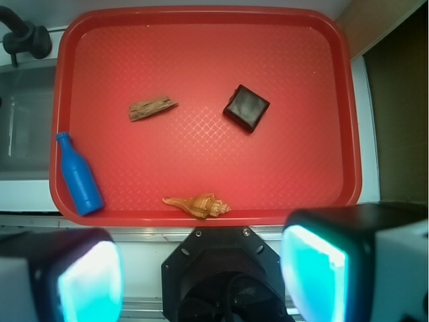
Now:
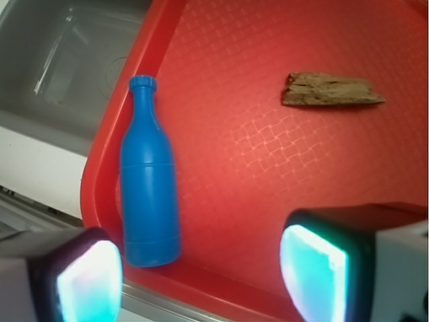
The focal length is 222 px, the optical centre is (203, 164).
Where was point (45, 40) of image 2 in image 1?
[4, 123]
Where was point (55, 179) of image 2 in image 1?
[37, 196]
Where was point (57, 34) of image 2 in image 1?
[9, 118]
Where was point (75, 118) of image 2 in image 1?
[37, 161]
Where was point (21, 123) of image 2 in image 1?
[8, 174]
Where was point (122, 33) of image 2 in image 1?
[45, 106]
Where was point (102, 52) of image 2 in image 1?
[39, 120]
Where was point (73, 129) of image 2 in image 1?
[38, 167]
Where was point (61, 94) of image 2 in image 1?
[24, 151]
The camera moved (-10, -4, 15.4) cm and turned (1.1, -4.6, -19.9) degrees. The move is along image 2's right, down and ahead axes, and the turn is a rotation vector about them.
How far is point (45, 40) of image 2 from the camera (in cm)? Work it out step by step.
In image 1: (4, 123)
Lens distortion: too large to triangulate
Estimated depth ≈ 19.3 cm
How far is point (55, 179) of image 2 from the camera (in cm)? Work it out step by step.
In image 1: (37, 196)
Lens distortion: too large to triangulate
Estimated depth ≈ 17.3 cm
